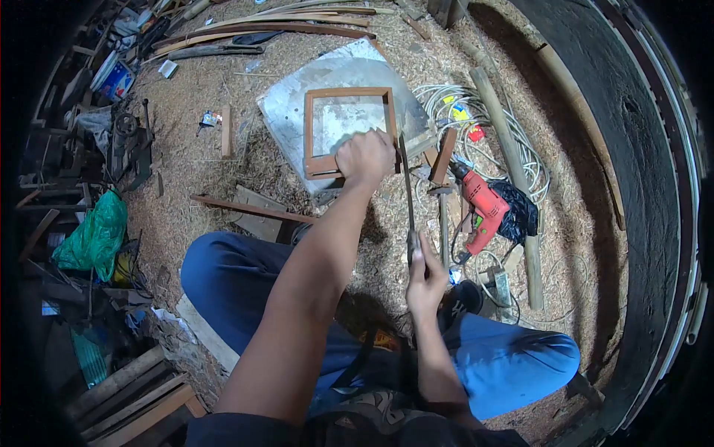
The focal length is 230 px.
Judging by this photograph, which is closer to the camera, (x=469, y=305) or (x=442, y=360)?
(x=442, y=360)

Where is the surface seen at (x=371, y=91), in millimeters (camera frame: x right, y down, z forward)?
(12, -290, 420)

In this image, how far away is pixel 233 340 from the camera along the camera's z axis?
0.27m

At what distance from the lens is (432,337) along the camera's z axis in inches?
14.13

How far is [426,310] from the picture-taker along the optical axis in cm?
35.7

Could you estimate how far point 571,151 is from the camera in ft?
1.60

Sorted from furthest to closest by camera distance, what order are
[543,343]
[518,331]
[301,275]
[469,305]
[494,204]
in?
[469,305]
[494,204]
[518,331]
[543,343]
[301,275]

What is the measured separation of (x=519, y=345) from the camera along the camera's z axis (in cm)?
34.9

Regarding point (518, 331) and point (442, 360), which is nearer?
point (442, 360)

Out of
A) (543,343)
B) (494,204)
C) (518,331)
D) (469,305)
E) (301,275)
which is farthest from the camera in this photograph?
(469,305)

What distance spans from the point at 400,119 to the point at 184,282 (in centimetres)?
49.9

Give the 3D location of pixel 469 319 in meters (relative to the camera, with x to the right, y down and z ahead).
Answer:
(0.295, 0.255, 0.569)

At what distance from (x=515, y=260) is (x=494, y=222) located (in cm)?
18.3

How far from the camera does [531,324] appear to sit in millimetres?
647

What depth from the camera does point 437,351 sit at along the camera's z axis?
352 millimetres

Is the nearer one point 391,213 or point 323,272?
point 323,272

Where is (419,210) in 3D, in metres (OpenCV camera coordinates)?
(0.152, -0.056, 0.637)

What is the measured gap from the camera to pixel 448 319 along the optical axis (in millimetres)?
611

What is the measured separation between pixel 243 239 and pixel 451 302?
0.59 m

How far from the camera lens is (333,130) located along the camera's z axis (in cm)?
45.3

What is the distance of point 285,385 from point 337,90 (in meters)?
0.50

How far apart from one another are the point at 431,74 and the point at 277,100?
0.50 m

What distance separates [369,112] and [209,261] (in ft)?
1.35
